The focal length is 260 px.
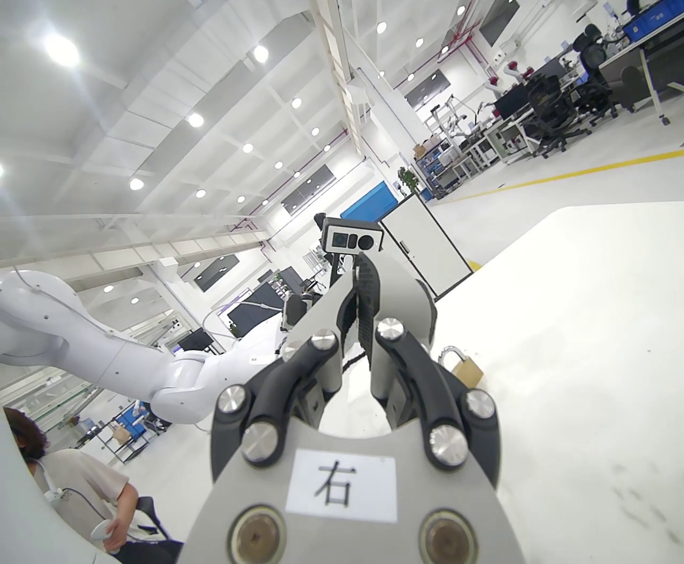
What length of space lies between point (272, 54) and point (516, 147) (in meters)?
3.948

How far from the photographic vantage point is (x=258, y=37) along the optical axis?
9.153 ft

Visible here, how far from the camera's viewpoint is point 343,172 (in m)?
5.652

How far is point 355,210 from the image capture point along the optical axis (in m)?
2.048

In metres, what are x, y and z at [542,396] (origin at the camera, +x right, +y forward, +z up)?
(0.191, 0.240, -0.121)

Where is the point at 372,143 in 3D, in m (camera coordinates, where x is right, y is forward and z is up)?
(0.616, 5.735, 2.900)

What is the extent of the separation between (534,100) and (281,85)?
357.1 centimetres

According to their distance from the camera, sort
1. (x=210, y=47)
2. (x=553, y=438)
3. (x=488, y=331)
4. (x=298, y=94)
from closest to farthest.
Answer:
(x=553, y=438), (x=488, y=331), (x=210, y=47), (x=298, y=94)

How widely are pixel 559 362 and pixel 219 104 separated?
4.154m

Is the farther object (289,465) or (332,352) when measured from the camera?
(332,352)

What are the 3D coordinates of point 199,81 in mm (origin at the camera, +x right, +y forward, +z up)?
(-1685, 2798, 2196)

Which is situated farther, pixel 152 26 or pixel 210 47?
pixel 210 47

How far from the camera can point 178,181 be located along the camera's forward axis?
3.863 m

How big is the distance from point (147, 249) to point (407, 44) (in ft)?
19.519

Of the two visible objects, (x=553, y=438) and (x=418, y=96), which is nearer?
(x=553, y=438)

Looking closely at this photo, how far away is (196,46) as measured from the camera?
2.448m

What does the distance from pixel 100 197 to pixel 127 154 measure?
2.438ft

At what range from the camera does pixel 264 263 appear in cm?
550.4

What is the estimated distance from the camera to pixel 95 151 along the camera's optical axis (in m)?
2.616

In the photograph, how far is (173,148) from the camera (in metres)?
3.292

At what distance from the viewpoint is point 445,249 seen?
195.4 centimetres

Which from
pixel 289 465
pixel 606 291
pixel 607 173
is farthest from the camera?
pixel 607 173

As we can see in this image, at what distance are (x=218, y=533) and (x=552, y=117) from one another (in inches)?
190.71
